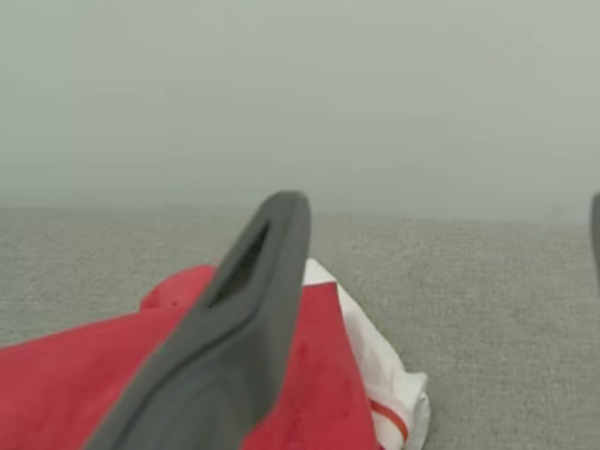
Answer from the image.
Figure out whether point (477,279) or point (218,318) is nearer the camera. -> point (218,318)
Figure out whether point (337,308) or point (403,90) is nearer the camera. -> point (337,308)
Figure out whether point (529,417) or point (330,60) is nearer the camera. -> point (529,417)
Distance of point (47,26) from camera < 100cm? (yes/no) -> yes
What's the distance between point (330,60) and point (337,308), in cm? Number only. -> 33.1
